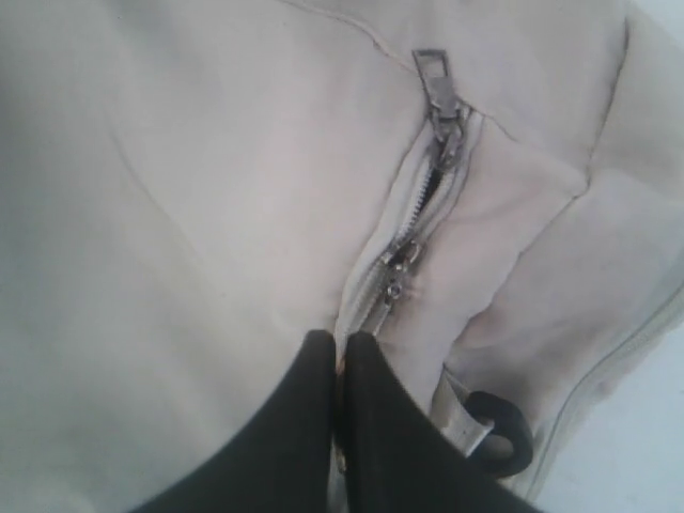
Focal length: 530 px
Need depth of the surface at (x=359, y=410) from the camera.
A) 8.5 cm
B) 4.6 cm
A
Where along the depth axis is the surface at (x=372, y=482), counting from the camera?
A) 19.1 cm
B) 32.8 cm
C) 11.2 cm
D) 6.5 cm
D
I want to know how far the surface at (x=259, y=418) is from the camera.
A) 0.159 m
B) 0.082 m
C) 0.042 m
B
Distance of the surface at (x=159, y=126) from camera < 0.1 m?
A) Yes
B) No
B
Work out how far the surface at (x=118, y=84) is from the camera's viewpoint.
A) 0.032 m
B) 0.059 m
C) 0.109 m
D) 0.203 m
D
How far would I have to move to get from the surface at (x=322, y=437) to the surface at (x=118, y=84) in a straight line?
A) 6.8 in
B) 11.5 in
A
